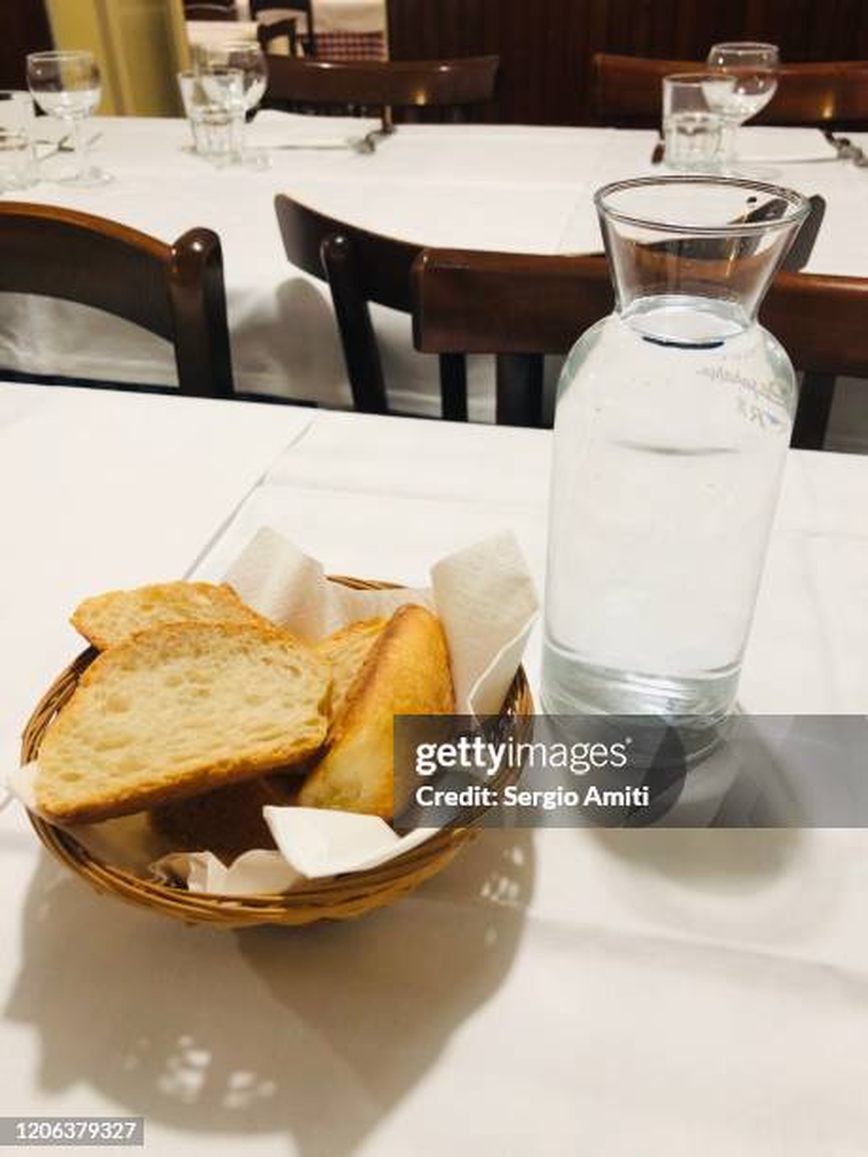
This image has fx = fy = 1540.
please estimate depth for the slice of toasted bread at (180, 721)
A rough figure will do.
The camera is 63 centimeters from the slice of toasted bread at (180, 721).
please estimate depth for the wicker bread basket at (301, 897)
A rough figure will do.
The camera is 57 centimeters from the wicker bread basket at (301, 897).
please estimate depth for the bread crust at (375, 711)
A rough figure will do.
The camera is 63 centimeters from the bread crust at (375, 711).
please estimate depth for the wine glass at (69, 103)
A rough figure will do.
The camera is 176 centimeters from the wine glass at (69, 103).
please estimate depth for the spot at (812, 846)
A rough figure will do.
The camera is 68 centimeters from the spot at (812, 846).
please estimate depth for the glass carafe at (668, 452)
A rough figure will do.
The camera is 69 centimeters from the glass carafe at (668, 452).
